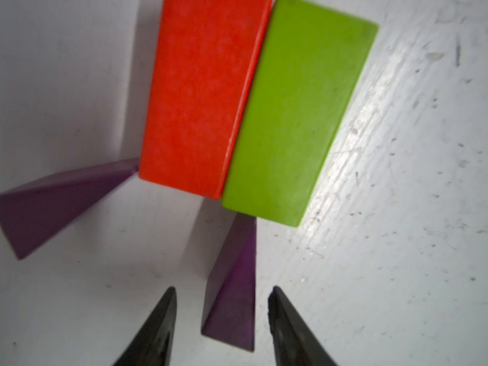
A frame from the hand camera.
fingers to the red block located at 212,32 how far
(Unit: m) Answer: 0.096
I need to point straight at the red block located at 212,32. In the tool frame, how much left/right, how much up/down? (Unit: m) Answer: left: 0.003, up: 0.096
